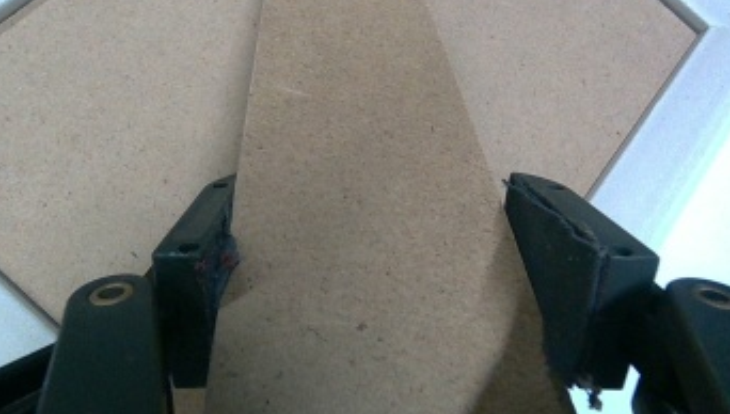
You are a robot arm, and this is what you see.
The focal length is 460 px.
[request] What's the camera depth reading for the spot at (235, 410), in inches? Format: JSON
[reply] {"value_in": 2.8}
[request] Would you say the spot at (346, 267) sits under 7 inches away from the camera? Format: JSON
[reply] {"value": true}
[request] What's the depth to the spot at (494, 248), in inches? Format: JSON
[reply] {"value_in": 3.7}
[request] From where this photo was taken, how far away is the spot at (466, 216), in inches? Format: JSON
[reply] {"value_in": 3.8}
